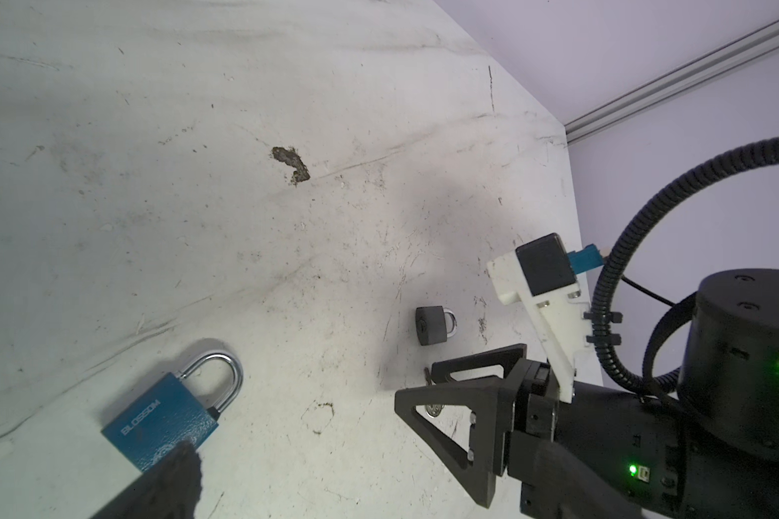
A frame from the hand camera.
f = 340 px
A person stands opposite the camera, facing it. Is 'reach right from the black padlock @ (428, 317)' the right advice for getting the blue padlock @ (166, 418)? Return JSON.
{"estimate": "yes"}
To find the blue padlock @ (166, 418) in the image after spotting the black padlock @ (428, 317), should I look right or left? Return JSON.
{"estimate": "left"}
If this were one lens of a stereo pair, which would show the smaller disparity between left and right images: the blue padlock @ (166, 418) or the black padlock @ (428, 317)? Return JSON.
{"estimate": "the black padlock"}
